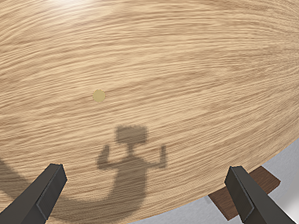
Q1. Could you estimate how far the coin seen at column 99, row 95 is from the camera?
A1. 324 mm

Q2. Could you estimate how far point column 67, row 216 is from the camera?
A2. 416 mm

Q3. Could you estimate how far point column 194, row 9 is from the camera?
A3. 318 mm

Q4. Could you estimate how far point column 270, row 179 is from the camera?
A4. 1399 mm

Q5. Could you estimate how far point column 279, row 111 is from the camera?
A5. 546 mm

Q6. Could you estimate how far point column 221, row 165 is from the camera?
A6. 522 mm

